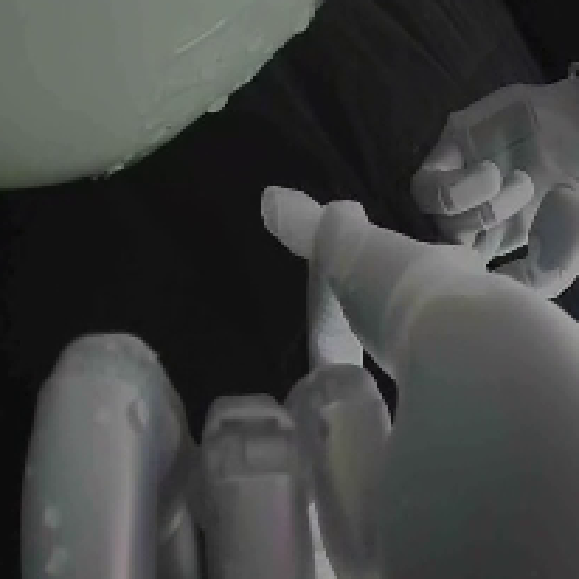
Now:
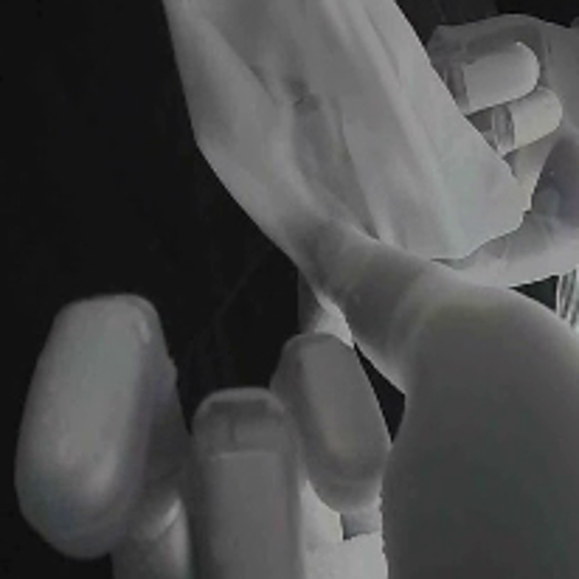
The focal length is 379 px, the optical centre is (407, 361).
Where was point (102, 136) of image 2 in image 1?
[161, 217]
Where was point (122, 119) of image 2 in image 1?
[177, 198]
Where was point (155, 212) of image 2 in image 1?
[218, 279]
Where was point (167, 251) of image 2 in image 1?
[232, 313]
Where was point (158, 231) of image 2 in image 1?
[222, 296]
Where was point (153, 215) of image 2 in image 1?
[216, 282]
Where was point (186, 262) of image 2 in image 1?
[251, 321]
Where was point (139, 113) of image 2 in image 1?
[192, 191]
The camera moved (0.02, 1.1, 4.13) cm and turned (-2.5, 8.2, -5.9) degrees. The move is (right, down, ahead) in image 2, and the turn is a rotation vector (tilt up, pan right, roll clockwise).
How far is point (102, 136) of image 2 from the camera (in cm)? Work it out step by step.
In image 1: (161, 217)
Lens distortion: too large to triangulate
Estimated depth: about 39.9 cm
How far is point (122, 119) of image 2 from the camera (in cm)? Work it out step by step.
In image 1: (177, 198)
Lens distortion: too large to triangulate
Estimated depth: about 42.3 cm
